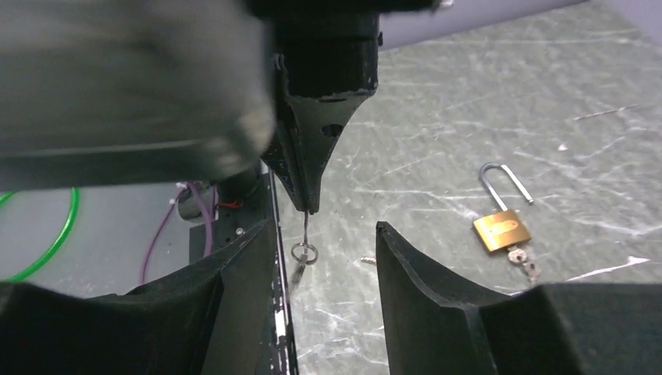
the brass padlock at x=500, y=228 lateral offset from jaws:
Right by 21.2 centimetres.
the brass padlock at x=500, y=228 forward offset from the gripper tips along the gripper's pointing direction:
15.4 centimetres.
